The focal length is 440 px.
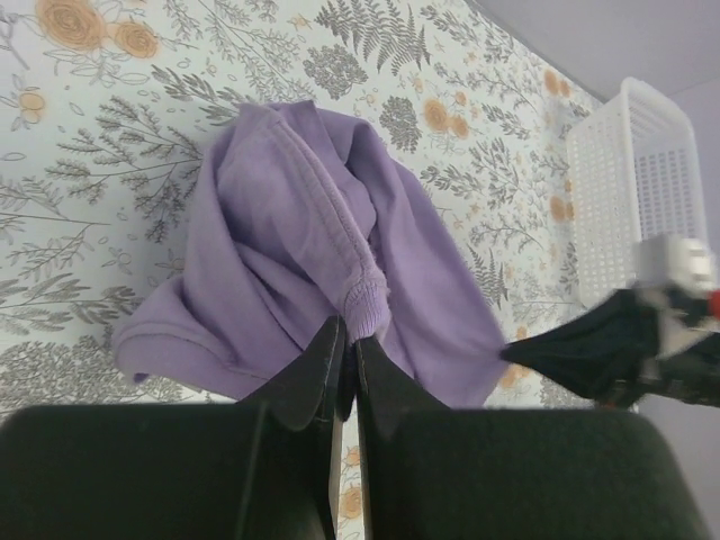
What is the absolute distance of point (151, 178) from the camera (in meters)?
0.318

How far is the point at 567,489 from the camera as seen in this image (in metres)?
0.030

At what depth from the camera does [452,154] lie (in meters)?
0.519

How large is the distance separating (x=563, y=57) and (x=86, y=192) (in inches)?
28.21

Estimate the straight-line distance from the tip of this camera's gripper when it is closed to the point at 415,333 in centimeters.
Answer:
25.9

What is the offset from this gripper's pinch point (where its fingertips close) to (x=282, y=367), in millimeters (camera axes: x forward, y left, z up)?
(95, 37, -34)

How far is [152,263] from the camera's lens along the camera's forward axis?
31.3 cm

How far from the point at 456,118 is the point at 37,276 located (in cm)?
45.4

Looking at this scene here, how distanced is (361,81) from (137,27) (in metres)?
0.210

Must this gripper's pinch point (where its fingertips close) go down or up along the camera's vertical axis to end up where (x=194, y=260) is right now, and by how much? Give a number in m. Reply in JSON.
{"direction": "up", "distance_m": 0.025}

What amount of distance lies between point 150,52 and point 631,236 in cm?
58.2

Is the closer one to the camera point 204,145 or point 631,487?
point 631,487

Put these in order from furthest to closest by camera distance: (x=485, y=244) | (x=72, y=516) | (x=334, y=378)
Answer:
(x=485, y=244) > (x=334, y=378) > (x=72, y=516)

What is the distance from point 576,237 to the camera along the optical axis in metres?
0.670

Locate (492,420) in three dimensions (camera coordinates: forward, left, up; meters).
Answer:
(0.033, -0.011, -0.011)

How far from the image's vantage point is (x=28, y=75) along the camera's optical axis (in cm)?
28.0

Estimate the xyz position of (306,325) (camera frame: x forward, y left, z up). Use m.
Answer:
(0.236, 0.024, -0.028)

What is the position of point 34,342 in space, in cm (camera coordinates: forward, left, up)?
(26.8, 19.5, -4.2)

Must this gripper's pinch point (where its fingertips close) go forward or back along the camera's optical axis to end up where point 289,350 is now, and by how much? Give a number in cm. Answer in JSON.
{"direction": "forward", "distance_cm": 9.2}

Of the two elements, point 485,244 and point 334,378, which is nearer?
point 334,378

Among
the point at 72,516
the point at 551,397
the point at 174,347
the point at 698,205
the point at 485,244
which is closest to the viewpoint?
the point at 72,516

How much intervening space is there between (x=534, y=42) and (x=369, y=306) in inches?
26.93

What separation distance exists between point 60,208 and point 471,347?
1.129ft

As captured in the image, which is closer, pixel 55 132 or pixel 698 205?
pixel 55 132

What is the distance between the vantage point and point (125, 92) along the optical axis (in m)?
0.313

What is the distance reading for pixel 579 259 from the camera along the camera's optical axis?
0.666 m

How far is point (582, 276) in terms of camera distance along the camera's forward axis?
2.174 ft
